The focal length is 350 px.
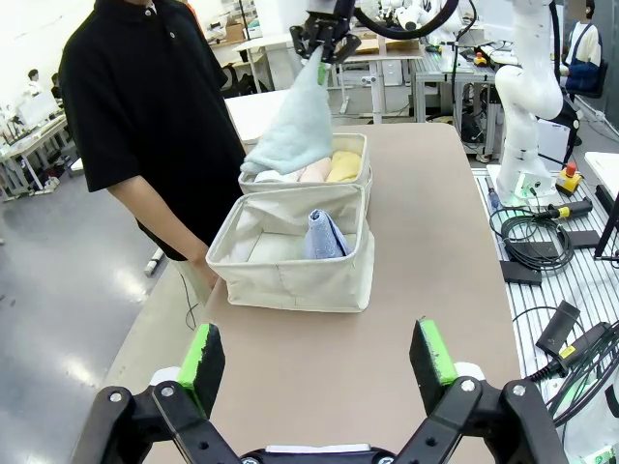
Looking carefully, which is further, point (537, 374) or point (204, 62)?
point (204, 62)

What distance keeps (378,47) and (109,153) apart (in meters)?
2.07

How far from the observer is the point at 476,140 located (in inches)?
100.33

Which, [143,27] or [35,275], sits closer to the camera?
[143,27]

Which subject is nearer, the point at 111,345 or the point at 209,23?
the point at 111,345

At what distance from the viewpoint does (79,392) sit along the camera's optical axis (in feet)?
4.96

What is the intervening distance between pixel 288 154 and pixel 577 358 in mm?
710

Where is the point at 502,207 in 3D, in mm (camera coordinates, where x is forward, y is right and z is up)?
(960, 596, 88)

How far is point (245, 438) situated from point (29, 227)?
13.238 ft

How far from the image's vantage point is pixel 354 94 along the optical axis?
3701mm

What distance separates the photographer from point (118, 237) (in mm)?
2549

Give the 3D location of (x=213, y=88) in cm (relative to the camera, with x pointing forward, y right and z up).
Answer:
(77.7, -22.9, 35.7)

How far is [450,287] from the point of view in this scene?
0.62 metres

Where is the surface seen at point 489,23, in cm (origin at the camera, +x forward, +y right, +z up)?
(239.6, 160.9, 187.8)

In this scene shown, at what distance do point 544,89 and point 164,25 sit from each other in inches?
36.35

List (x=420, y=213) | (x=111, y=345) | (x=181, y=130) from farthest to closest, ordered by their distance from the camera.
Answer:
(x=111, y=345) > (x=420, y=213) > (x=181, y=130)

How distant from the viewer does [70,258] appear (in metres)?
2.47

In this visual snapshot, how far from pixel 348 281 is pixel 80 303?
7.364 ft

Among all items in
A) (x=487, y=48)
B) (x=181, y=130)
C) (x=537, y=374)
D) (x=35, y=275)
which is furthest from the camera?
(x=35, y=275)

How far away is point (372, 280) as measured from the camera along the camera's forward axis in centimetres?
66.7

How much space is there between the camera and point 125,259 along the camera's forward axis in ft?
7.58

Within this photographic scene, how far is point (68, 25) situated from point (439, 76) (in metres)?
4.70

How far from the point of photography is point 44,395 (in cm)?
150.3
